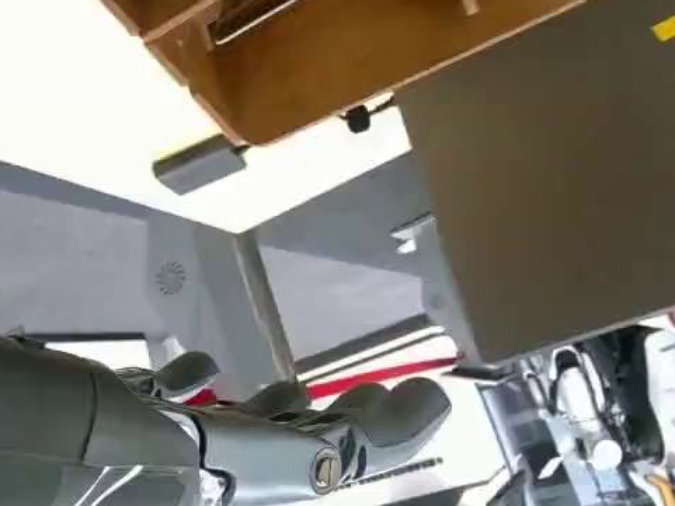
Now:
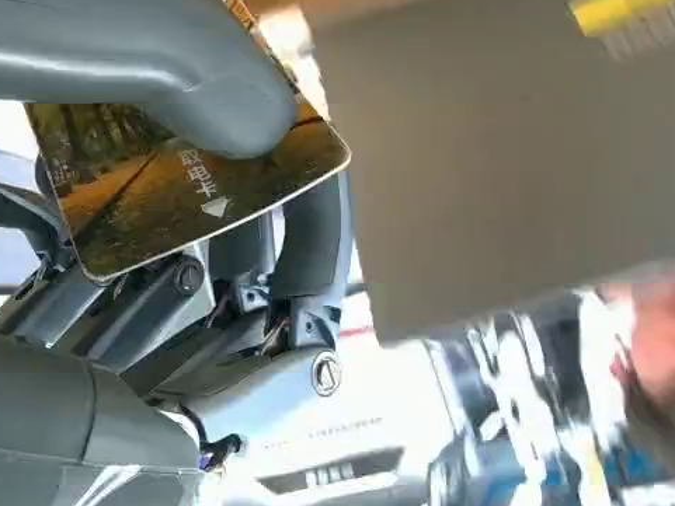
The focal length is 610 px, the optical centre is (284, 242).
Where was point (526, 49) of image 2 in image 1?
[606, 64]
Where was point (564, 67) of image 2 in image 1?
[647, 79]
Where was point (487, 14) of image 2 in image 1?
[562, 34]
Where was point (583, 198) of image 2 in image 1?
out of view
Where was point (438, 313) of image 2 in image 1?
[538, 323]
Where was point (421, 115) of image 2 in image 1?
[503, 133]
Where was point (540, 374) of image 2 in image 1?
[606, 412]
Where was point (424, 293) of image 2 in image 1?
[522, 304]
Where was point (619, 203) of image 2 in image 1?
out of view
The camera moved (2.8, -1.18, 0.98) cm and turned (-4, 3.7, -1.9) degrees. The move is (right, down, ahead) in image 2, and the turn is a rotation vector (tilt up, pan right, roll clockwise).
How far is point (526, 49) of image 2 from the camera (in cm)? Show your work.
Match in image 1: (606, 64)
Lens distortion: small
Without the rotation = (606, 64) rotated by (4, -3.7, 1.9) degrees = (570, 33)
Disparity in x = 570 - 526 = 44 px
Pixels from centre = 570 - 284 = 286 px
Depth = (focal length × move right - pixels from centre × move ahead) / disparity = (610 × 2.8 - 286 × 0.98) / 44 = (1708 - 280.28) / 44 = 1427.72 / 44 = 32.4 cm
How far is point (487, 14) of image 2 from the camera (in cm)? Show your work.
Match in image 1: (562, 34)
Lens distortion: small
Without the rotation = (562, 34) rotated by (4, -3.7, 1.9) degrees = (530, 1)
Disparity in x = 530 - 487 = 43 px
Pixels from centre = 530 - 284 = 246 px
Depth = (focal length × move right - pixels from centre × move ahead) / disparity = (610 × 2.8 - 246 × 0.98) / 43 = (1708 - 241.08) / 43 = 1466.92 / 43 = 34.1 cm
